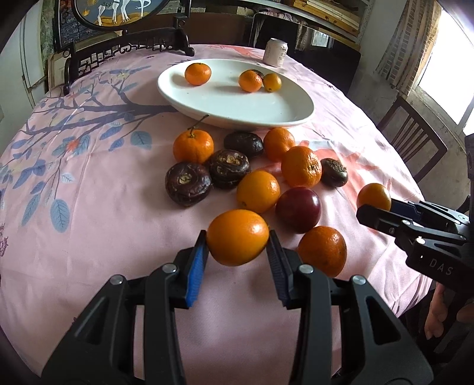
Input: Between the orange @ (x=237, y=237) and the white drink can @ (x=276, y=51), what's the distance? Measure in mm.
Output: Around 550 mm.
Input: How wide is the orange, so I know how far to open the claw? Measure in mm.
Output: Around 39 mm.
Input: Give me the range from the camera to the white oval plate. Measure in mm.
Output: Around 260 mm.
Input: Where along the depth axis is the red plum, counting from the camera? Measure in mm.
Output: Around 138 mm.
